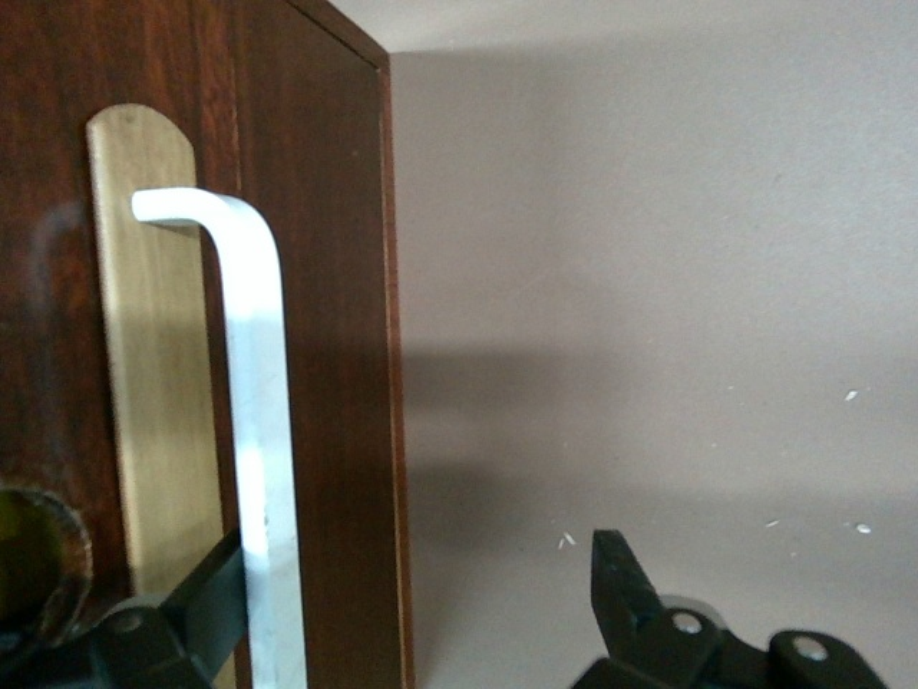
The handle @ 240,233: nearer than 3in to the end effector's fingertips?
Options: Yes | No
No
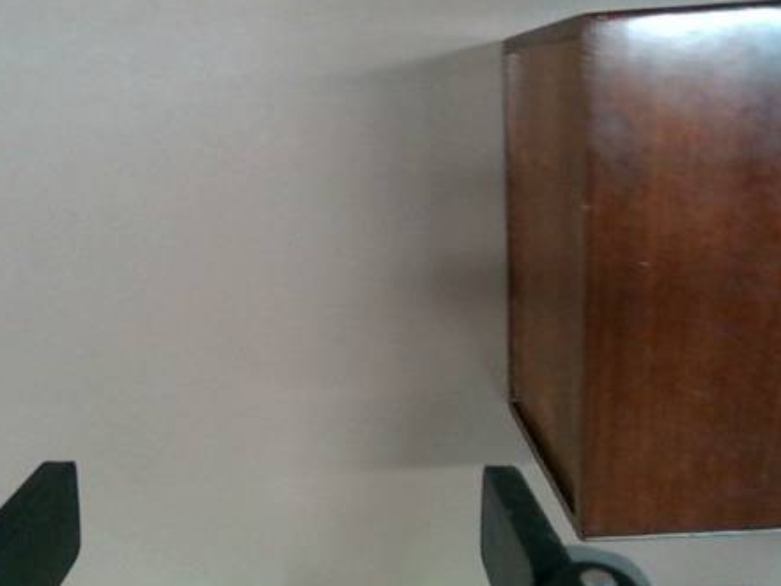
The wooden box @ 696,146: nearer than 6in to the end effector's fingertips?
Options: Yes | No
No
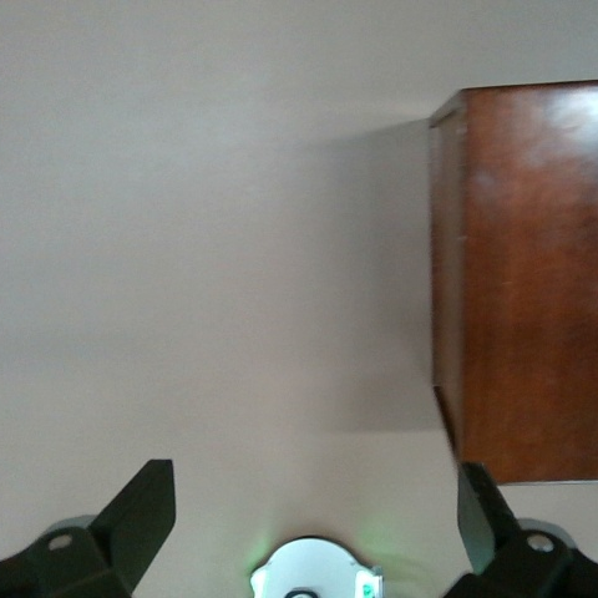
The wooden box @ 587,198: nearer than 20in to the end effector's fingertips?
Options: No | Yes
Yes
